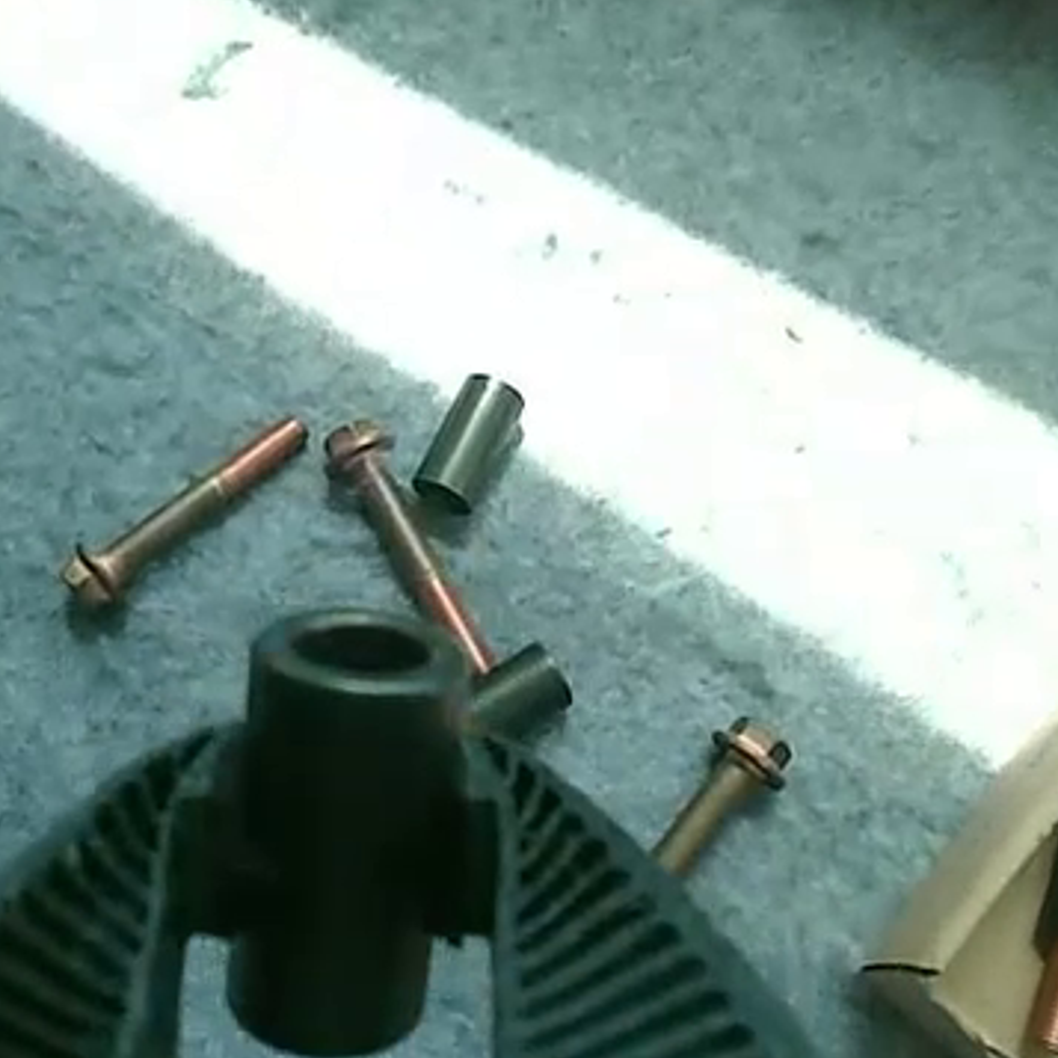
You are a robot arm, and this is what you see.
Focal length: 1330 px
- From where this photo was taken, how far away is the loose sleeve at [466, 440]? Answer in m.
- Maybe 0.35 m.
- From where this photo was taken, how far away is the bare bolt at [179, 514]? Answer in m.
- Maybe 0.35 m.
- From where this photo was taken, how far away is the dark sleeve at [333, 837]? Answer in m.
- Maybe 0.11 m.
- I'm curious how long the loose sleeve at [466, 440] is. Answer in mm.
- It's about 37 mm long.
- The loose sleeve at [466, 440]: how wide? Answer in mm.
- I'd put it at 19 mm.
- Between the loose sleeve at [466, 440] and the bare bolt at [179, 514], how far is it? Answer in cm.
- It's about 8 cm.
